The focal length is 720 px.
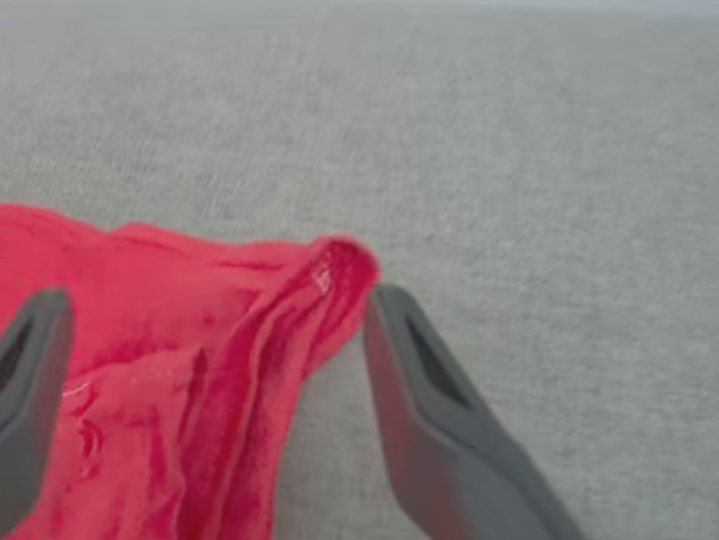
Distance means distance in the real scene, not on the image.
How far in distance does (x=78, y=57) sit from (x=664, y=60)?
0.803 feet

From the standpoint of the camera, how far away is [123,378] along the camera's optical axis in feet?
0.61

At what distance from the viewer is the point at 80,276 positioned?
8.65 inches

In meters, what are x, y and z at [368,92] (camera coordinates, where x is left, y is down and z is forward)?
(-0.003, -0.071, 0.292)

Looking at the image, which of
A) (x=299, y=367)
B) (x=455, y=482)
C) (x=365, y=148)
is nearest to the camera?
(x=455, y=482)

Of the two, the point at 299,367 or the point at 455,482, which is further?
the point at 299,367

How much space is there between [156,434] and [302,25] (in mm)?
213

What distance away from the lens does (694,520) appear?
0.663ft

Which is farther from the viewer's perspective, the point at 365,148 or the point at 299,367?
the point at 365,148

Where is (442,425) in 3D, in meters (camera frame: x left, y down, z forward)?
(-0.009, 0.018, 0.087)

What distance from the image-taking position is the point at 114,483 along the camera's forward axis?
0.17 metres

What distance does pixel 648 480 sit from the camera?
0.21 m

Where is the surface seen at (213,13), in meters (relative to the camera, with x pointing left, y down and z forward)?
(0.067, -0.120, 0.327)

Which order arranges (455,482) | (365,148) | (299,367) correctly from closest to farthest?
(455,482), (299,367), (365,148)

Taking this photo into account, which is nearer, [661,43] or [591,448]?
[591,448]

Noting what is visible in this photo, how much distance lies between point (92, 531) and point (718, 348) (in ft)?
0.59

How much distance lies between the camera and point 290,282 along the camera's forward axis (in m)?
0.21

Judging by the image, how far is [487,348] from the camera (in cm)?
22.4

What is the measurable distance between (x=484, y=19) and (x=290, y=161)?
128 mm

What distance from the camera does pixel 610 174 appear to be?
0.27m

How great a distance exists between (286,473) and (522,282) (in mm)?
95

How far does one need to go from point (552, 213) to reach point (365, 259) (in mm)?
71

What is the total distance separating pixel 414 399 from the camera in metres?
0.09
